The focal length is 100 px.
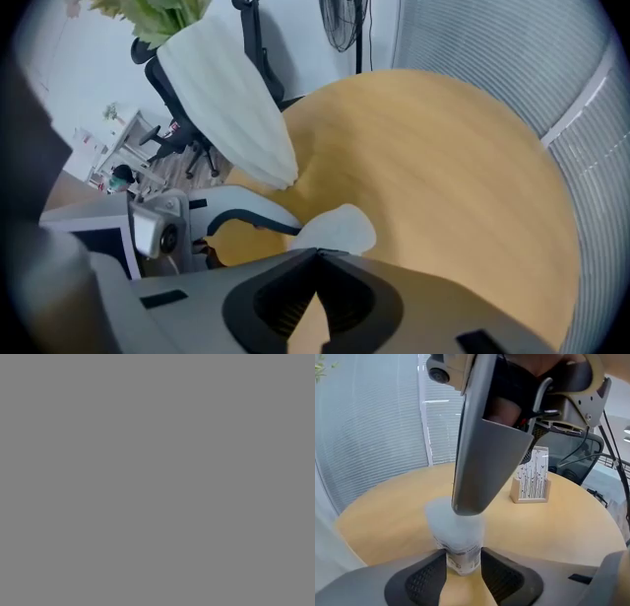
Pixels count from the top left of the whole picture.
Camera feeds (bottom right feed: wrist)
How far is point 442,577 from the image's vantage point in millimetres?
71

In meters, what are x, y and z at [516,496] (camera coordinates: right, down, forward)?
(0.115, 0.040, 0.258)

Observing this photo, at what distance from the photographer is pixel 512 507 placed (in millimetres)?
243

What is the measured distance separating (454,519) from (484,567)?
5.9 centimetres

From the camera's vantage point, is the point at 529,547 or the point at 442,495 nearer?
the point at 529,547

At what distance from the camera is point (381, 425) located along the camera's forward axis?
0.576 m

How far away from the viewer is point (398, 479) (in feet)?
1.724

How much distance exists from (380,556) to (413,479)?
0.445m

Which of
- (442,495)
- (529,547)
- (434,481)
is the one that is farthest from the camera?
(434,481)

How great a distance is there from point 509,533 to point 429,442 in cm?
79.8

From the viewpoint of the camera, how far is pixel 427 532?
0.172 metres

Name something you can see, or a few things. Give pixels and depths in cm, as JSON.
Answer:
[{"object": "frosted white lid", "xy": [451, 517], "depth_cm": 9.9}]

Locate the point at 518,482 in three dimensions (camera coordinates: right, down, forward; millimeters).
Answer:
(113, 4, 250)

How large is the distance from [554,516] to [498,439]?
25.6 cm

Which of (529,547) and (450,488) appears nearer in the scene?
(529,547)

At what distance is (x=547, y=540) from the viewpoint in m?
0.142

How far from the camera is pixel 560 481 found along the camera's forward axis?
400mm

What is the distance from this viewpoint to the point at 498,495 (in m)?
0.301
